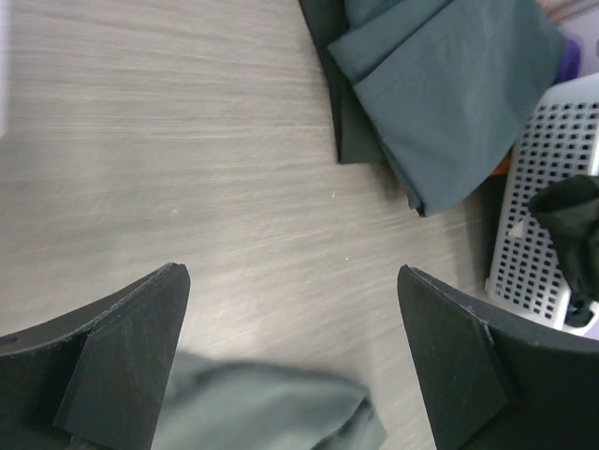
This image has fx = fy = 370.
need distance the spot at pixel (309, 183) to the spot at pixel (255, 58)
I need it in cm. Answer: approx. 11.6 centimeters
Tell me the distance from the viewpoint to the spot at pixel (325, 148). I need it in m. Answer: approx. 0.352 meters
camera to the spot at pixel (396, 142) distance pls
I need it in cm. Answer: approx. 34.1 centimeters
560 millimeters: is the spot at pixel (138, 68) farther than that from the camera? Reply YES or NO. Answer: NO
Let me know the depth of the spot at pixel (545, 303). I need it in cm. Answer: approx. 43.3 centimeters
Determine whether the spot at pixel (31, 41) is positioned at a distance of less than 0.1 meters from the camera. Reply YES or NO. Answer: NO
